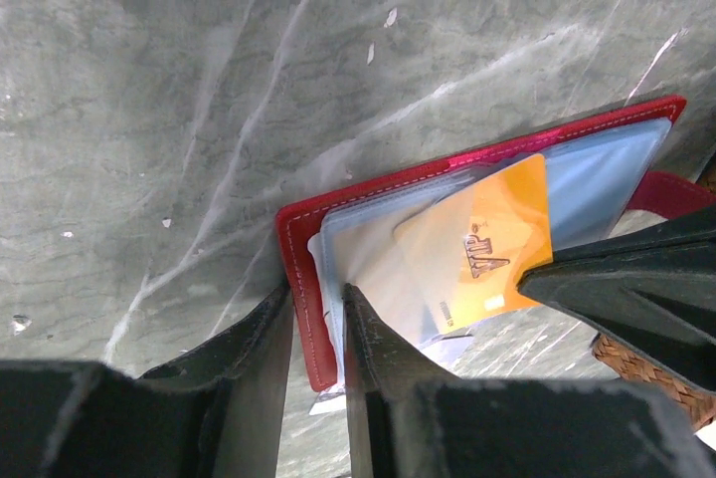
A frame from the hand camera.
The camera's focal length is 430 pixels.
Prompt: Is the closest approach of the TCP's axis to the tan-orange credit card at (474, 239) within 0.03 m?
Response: nope

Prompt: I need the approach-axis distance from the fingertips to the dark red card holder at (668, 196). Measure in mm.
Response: approx. 54 mm

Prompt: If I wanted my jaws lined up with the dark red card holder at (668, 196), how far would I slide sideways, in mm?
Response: right by 153 mm

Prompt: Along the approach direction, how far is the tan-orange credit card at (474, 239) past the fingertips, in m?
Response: approx. 0.019 m

